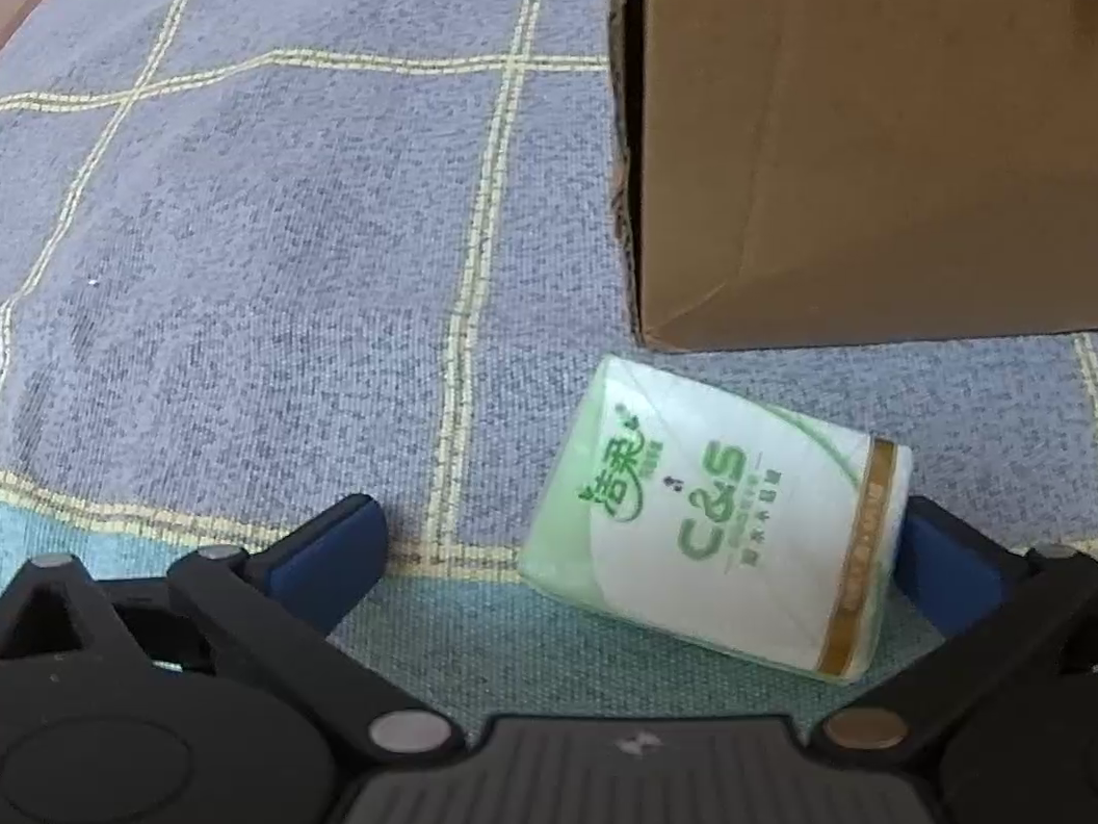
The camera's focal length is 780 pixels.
Input: Looking at this photo, is the blue checked cloth or the green-and-white wrapped tissue pack farther from where the picture was taken?
Output: The blue checked cloth.
Input: How far is the open brown cardboard box from where the picture was taken (cm)?
Output: 11.3 cm.
Input: I'd like to know the width of the green-and-white wrapped tissue pack. Measure in cm.
Output: 4.3 cm.
Input: Any idea how far the open brown cardboard box at pixel column 1012, row 162 is from the blue checked cloth at pixel column 232, row 162 (cm)?
Output: 19.9 cm.
